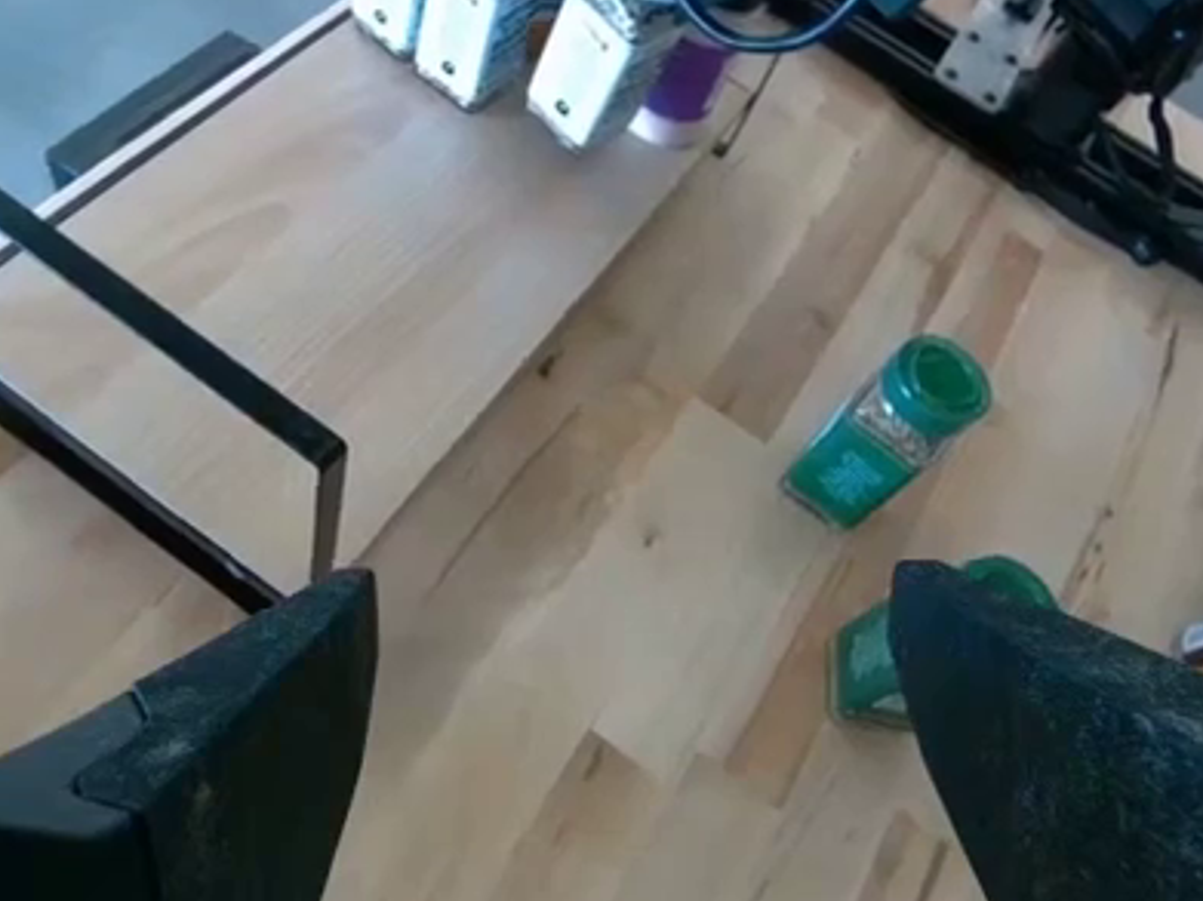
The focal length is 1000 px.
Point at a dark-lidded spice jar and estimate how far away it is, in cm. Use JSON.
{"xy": [918, 404], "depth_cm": 41.6}
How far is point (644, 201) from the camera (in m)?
0.520
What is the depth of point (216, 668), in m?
0.078
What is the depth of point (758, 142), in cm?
63.5
